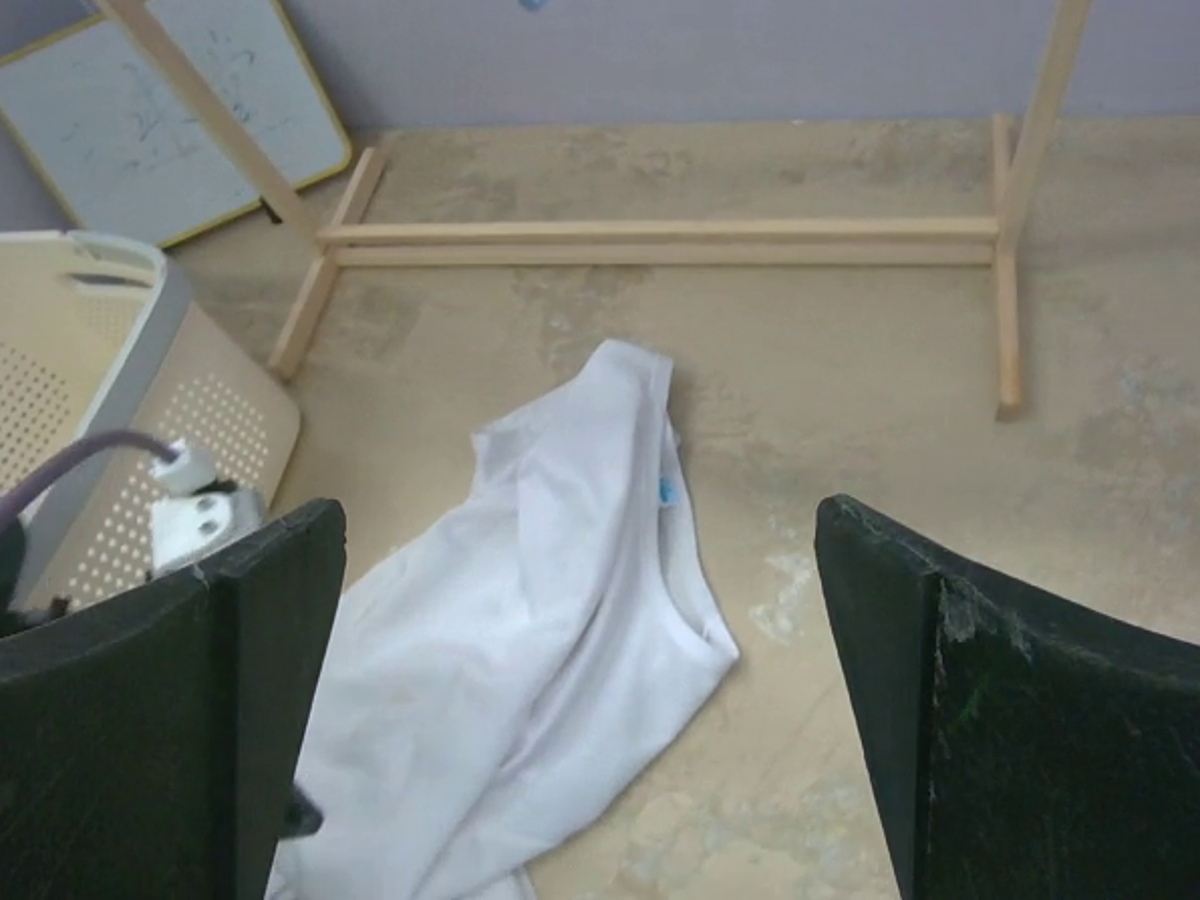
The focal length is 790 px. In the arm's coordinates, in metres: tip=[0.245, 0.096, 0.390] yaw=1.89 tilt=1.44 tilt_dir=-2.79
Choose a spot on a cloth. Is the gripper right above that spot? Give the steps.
Cloth: at (516, 663)
Spot straight below the gripper: (763, 776)
Error right in the image ≈ -0.139 m
Error up in the image ≈ 0.065 m
Image right, in the arm's axes = (cos(yaw), sin(yaw)) = (cos(1.89), sin(1.89)) = (-0.314, 0.949)
Image up, in the arm's axes = (-sin(yaw), cos(yaw)) = (-0.949, -0.314)
Move = error right * image right + error up * image up = -0.139 * (-0.314, 0.949) + 0.065 * (-0.949, -0.314) = (-0.018, -0.152) m
Target = tip + move = (0.245, 0.096) + (-0.018, -0.152) = (0.227, -0.056) m
Length of the move = sqrt((-0.018)^2 + (-0.152)^2) = 0.153 m
Lined up (within 0.02 m)? 0.153 >= 0.02, so no
